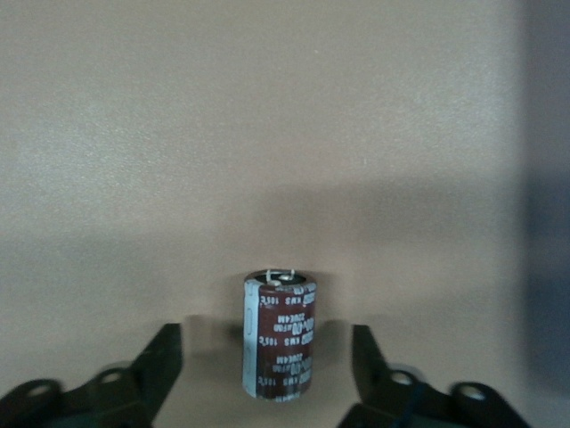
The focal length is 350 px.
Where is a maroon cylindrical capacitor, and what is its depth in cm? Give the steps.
Pixel: (280, 335)
Edges: (243, 334), (314, 336)
Size in pixels = √((314 − 243)² + (336 − 334)²) = 71 px
True size ≈ 2.8 cm
Distance = focal length × true size ÷ size in pixels = 350 × 2.8 ÷ 71 = 13.8 cm
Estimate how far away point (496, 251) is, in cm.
15.7
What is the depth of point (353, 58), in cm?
14.8
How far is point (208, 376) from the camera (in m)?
0.162
